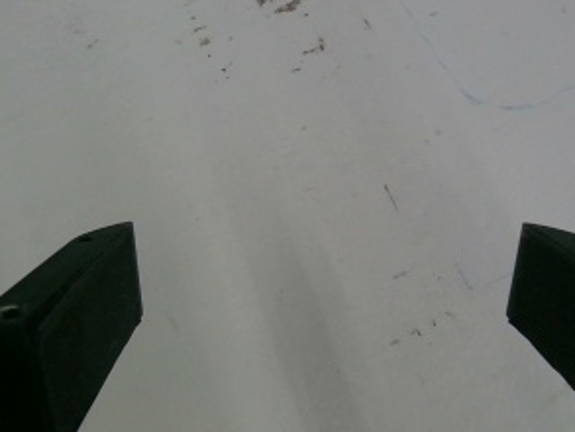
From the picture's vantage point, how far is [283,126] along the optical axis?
233 millimetres

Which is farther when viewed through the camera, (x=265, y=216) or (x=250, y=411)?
(x=265, y=216)

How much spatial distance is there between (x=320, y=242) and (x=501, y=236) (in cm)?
9.0

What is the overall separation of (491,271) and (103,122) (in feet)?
0.721

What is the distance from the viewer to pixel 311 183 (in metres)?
0.223

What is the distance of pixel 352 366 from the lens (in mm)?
198

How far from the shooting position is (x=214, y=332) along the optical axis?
8.04 inches

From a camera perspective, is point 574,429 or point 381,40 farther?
point 381,40

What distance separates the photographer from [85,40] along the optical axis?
0.253 metres

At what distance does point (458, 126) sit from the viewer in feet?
0.752

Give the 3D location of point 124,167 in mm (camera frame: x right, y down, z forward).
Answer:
(-88, -26, 230)

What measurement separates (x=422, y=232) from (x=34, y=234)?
0.200 meters

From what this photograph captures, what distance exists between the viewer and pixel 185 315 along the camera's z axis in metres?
0.207

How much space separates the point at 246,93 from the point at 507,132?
143 mm

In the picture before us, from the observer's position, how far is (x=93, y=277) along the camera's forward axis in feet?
0.250

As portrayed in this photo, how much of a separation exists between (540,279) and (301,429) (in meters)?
0.140

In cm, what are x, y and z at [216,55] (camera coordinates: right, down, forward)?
(-4.1, -9.3, 24.7)

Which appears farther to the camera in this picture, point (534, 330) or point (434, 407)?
point (434, 407)

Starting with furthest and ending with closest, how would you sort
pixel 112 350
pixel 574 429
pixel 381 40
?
1. pixel 381 40
2. pixel 574 429
3. pixel 112 350

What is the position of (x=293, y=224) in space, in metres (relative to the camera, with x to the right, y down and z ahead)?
(0.003, 0.004, 0.218)

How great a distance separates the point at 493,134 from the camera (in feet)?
0.745

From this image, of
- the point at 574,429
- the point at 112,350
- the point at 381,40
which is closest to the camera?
the point at 112,350

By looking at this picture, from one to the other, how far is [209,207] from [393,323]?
0.355 ft
